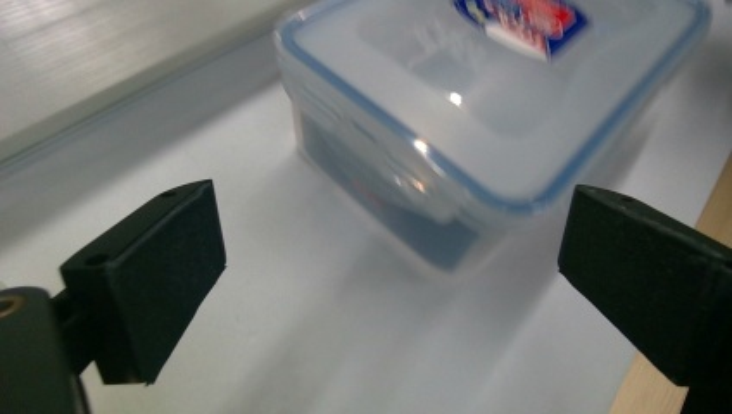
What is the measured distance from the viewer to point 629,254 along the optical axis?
7.6 cm

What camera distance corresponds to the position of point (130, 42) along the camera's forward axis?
0.208m

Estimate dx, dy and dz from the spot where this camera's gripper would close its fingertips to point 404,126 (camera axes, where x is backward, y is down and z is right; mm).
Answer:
(-12, -28, 3)

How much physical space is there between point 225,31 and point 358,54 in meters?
0.126

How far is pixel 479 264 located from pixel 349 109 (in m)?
0.094

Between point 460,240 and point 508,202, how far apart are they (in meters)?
0.035

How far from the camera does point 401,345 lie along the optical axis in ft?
0.494

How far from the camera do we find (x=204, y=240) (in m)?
0.089

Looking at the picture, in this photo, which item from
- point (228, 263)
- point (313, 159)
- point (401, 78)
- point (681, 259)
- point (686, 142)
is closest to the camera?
point (681, 259)

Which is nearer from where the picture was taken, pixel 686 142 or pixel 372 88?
pixel 372 88

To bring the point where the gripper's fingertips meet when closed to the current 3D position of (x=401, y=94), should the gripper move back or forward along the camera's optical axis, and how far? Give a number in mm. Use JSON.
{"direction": "forward", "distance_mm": 19}

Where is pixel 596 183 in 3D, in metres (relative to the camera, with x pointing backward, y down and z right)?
(-0.208, -0.013, 0.128)

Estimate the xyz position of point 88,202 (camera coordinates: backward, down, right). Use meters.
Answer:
(-0.170, -0.002, -0.127)

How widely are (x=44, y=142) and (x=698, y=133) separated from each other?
1.234ft

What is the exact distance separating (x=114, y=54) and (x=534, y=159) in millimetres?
219

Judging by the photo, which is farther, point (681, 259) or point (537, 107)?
point (537, 107)

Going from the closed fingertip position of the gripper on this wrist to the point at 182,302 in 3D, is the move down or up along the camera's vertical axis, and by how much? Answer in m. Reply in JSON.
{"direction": "down", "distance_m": 0.019}

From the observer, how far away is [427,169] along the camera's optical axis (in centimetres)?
11.8

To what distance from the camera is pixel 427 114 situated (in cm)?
12.6

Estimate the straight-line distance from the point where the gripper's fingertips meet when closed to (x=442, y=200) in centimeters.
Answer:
1.7

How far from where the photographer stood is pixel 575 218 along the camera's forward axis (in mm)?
89

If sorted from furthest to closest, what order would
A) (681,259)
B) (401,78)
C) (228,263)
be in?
(228,263)
(401,78)
(681,259)

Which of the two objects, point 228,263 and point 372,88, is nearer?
point 372,88

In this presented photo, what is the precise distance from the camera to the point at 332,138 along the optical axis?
14.5cm

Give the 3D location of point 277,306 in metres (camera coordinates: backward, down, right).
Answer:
(-0.154, 0.041, -0.037)

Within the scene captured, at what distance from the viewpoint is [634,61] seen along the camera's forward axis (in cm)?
15.4

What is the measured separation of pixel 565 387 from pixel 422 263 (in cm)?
7.5
